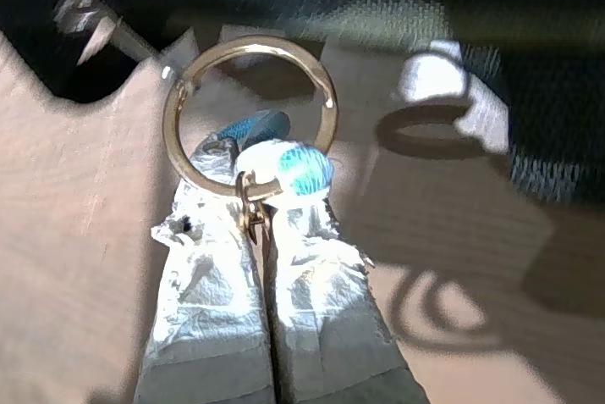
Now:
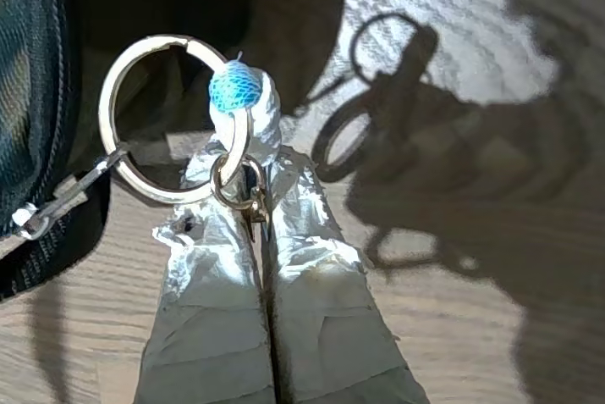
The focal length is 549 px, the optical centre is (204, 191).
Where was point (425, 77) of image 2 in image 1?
out of view
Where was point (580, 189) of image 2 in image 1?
out of view
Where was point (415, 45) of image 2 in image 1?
out of view
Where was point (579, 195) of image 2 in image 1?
out of view
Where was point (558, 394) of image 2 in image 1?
out of view
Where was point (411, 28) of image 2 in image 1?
out of view
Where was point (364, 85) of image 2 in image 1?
out of view
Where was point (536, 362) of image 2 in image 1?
out of view
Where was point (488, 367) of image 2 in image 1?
out of view
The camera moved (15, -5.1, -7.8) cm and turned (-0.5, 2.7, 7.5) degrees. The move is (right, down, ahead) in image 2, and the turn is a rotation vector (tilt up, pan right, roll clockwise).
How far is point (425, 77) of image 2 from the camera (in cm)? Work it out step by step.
In image 1: out of view, so can't triangulate
Depth by eye ≈ 22.0 cm
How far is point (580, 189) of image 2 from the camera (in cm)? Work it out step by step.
In image 1: out of view, so can't triangulate
Depth by eye ≈ 21.2 cm
